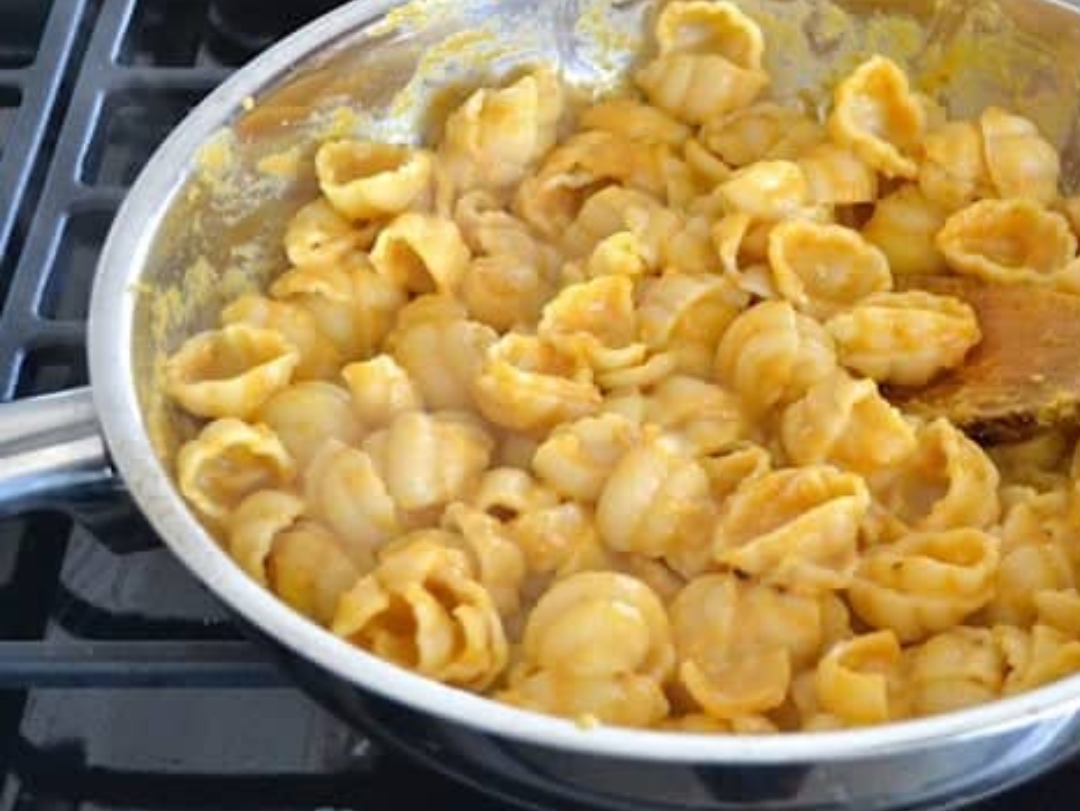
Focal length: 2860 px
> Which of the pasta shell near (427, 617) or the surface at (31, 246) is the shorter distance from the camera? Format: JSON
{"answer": "pasta shell near (427, 617)"}
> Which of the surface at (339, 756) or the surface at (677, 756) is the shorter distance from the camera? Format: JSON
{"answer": "surface at (677, 756)"}
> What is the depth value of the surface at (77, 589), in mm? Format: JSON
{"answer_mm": 600}
